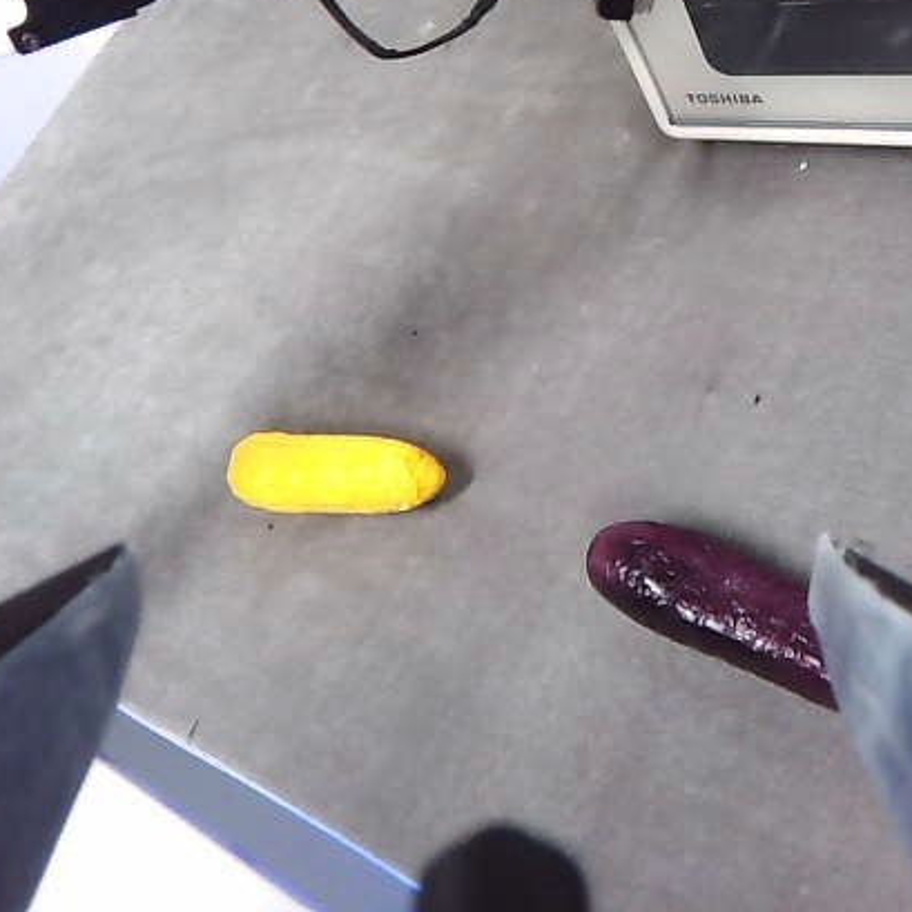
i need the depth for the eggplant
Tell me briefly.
Depth: 397 mm.
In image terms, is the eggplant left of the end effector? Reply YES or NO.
NO.
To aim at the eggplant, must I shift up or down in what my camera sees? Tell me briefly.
Go down.
